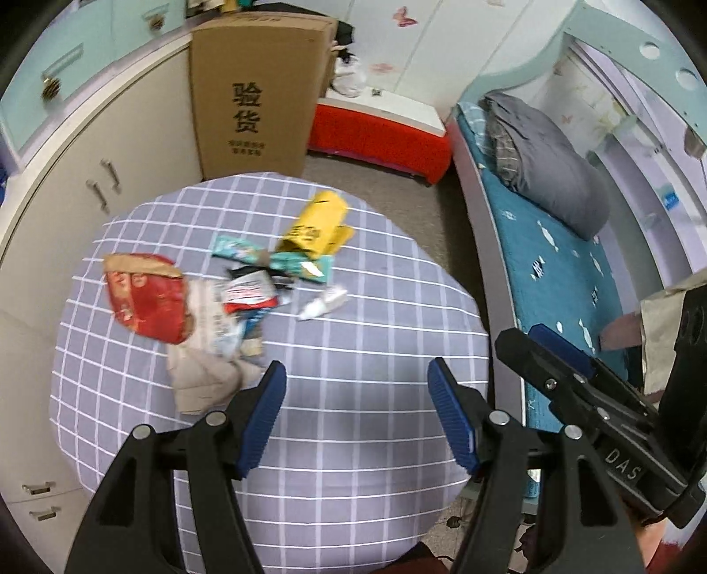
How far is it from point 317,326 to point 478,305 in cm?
114.8

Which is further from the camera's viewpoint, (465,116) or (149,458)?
(465,116)

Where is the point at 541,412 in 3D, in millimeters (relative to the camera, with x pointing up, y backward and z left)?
(-365, -640, -576)

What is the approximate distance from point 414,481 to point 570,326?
3.257 ft

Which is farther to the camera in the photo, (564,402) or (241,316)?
(241,316)

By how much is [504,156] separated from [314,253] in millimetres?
1132

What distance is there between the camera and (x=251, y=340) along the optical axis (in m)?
0.26

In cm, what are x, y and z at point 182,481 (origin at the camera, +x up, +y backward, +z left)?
(-19.2, -18.6, 17.9)

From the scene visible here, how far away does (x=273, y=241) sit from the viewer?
1.053ft

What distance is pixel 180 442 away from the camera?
0.06 m

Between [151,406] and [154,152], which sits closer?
[151,406]

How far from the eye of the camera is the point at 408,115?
113.9cm

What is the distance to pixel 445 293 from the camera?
1.177ft

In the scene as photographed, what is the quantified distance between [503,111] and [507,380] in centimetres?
131.3

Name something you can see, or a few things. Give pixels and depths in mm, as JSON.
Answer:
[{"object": "red bench", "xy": [380, 132], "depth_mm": 1177}, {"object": "lilac checked cloth", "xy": [353, 397], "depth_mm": 275}, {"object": "tall cardboard box", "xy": [254, 92], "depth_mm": 671}, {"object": "teal cover", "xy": [552, 247], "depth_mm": 1005}, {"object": "red snack bag", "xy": [147, 300], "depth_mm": 211}, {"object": "yellow packet", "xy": [315, 228], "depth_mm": 287}]

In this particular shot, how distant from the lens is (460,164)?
1.23 metres

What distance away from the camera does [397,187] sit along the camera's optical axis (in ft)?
4.73

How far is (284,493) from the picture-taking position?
0.21m
